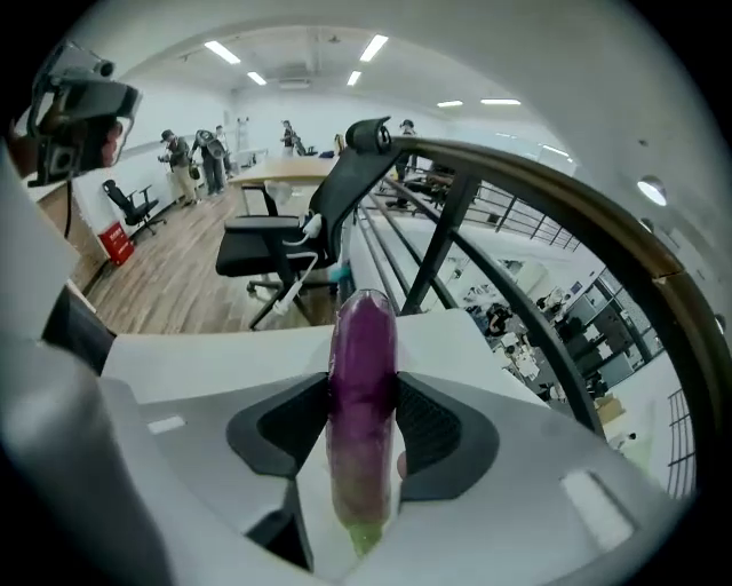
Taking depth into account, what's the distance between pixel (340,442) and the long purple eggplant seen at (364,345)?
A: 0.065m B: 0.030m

A

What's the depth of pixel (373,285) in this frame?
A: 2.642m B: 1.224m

B

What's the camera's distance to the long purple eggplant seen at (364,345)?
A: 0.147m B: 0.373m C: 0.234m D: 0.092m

D

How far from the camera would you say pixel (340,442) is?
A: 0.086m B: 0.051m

A

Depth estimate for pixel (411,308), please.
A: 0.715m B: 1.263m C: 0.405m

A

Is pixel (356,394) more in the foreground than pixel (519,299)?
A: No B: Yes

B

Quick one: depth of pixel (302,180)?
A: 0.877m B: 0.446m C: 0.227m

A

